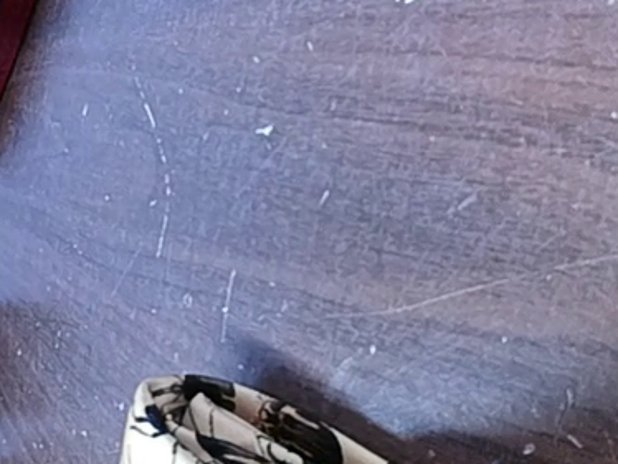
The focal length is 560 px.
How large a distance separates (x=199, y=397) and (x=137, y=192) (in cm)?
8.7

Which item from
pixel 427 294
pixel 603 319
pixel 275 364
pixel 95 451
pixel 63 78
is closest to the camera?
pixel 603 319

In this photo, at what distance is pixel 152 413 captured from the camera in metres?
0.106

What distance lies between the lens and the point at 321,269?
0.117 meters

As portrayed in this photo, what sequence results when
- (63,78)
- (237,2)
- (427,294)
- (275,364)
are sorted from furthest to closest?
(63,78) > (237,2) > (275,364) > (427,294)

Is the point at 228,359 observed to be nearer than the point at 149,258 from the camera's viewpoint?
Yes

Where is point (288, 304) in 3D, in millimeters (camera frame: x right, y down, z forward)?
(-5, 16, 123)

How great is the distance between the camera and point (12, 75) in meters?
0.328

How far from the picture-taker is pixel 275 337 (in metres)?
0.125

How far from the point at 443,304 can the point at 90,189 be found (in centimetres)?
15.7

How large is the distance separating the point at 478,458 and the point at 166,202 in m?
0.115

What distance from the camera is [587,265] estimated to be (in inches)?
3.10

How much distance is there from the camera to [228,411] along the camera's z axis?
0.366 feet

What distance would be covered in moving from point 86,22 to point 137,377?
0.553 feet

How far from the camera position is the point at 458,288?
0.309 ft

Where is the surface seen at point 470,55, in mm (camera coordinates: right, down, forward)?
(30, -32, 97)

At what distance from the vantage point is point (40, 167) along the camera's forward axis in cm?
25.3

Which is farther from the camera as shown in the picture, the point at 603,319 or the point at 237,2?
the point at 237,2

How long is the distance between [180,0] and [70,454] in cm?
17.7

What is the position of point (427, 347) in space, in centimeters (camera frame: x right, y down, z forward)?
(2.1, 2.1, 9.7)

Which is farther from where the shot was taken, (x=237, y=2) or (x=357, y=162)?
(x=237, y=2)

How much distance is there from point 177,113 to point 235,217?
4.7 centimetres

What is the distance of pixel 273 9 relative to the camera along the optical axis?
0.139 metres
